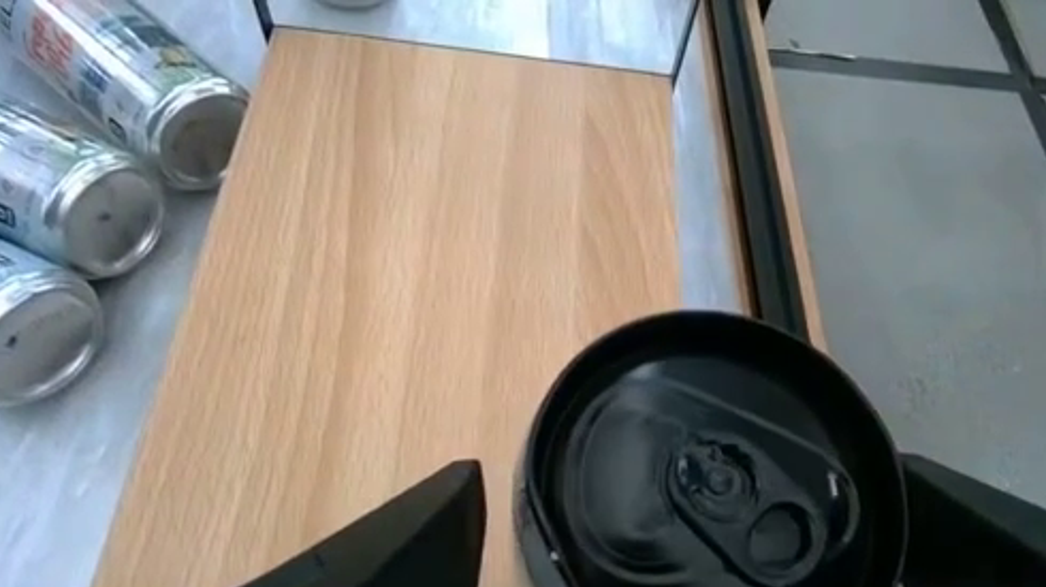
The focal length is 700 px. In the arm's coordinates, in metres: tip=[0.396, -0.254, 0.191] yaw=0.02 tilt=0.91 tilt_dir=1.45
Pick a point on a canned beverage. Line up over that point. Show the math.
Canned beverage: at (18, 310)
Spot straight below the gripper: (684, 500)
Error right in the image ≈ -0.205 m
Error up in the image ≈ 0.108 m
Image right, in the arm's axes = (cos(yaw), sin(yaw)) = (cos(0.02), sin(0.02)) = (1.000, 0.020)
Image up, in the arm's axes = (-sin(yaw), cos(yaw)) = (-0.020, 1.000)
Move = error right * image right + error up * image up = -0.205 * (1.000, 0.020) + 0.108 * (-0.020, 1.000) = (-0.207, 0.104) m
Goal = tip + move = (0.396, -0.254) + (-0.207, 0.104) = (0.189, -0.150) m
Distance to move = sqrt((-0.207)^2 + 0.104^2) = 0.232 m
Lined up to begin with (within 0.02 m)? 0.232 >= 0.02, so no
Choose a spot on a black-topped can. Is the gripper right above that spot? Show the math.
Black-topped can: at (711, 526)
Spot straight below the gripper: (684, 500)
Error right in the image ≈ -0.001 m
Error up in the image ≈ -0.010 m
Image right, in the arm's axes = (cos(yaw), sin(yaw)) = (cos(0.02), sin(0.02)) = (1.000, 0.020)
Image up, in the arm's axes = (-sin(yaw), cos(yaw)) = (-0.020, 1.000)
Move = error right * image right + error up * image up = -0.001 * (1.000, 0.020) + (-0.010) * (-0.020, 1.000) = (-0.001, -0.010) m
Goal = tip + move = (0.396, -0.254) + (-0.001, -0.010) = (0.395, -0.264) m
Distance to move = sqrt((-0.001)^2 + (-0.010)^2) = 0.010 m
Lined up (within 0.02 m)? 0.010 < 0.02, so yes
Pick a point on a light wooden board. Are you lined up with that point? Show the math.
Light wooden board: at (440, 238)
Spot straight below the gripper: (684, 500)
Error right in the image ≈ -0.063 m
Error up in the image ≈ 0.162 m
Image right, in the arm's axes = (cos(yaw), sin(yaw)) = (cos(0.02), sin(0.02)) = (1.000, 0.020)
Image up, in the arm's axes = (-sin(yaw), cos(yaw)) = (-0.020, 1.000)
Move = error right * image right + error up * image up = -0.063 * (1.000, 0.020) + 0.162 * (-0.020, 1.000) = (-0.066, 0.161) m
Goal = tip + move = (0.396, -0.254) + (-0.066, 0.161) = (0.330, -0.093) m
Distance to move = sqrt((-0.066)^2 + 0.161^2) = 0.174 m
Lined up (within 0.02 m)? 0.174 >= 0.02, so no
